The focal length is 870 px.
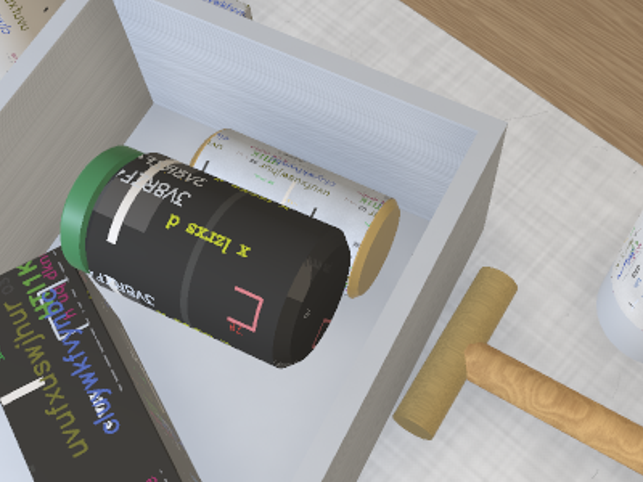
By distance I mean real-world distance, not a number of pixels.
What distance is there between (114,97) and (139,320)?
0.15 m

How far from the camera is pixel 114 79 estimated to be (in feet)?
1.88

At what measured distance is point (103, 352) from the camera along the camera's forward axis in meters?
0.43

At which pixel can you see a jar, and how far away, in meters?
[206,253], 0.401 meters

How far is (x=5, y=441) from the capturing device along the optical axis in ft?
1.71

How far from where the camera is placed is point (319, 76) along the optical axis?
1.621 ft

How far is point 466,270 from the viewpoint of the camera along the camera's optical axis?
555 millimetres

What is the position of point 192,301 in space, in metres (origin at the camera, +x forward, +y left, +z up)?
(0.407, 0.060, -0.029)

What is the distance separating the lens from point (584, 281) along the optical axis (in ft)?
1.79

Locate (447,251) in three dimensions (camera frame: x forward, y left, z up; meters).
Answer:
(0.452, -0.066, -0.006)

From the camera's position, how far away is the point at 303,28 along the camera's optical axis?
655 mm

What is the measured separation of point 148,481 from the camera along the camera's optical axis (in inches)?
15.69
